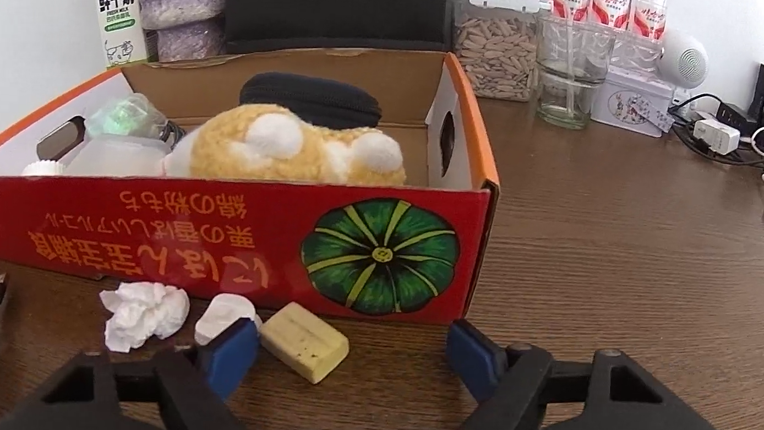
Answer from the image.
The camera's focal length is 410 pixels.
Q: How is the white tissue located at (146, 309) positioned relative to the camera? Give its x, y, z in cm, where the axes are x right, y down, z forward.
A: (-8.8, 3.4, 15.6)
